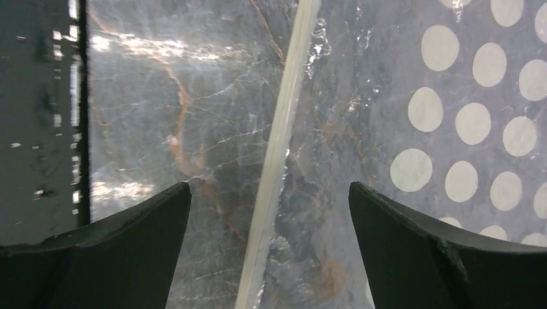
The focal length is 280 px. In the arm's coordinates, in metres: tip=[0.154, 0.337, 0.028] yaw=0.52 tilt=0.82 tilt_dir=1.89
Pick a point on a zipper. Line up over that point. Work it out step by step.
Zipper: pixel (280, 148)
Where the gripper would land: (262, 180)
Offset right in the image ≈ 0.011 m
Offset up in the image ≈ 0.019 m
Image right, in the arm's axes = (cos(yaw), sin(yaw)) = (cos(0.52), sin(0.52)) = (0.868, 0.497)
Image up, in the arm's axes = (-sin(yaw), cos(yaw)) = (-0.497, 0.868)
Move = offset right × image right + offset up × image up = 0.011 × (0.868, 0.497) + 0.019 × (-0.497, 0.868) = (0.000, 0.022) m
Target = tip + move = (0.154, 0.337) + (0.000, 0.022) = (0.154, 0.359) m
Distance to move = √(0.000² + 0.022²) = 0.022 m
Lined up to begin with (within 0.02 m)? 0.022 ≥ 0.02, so no
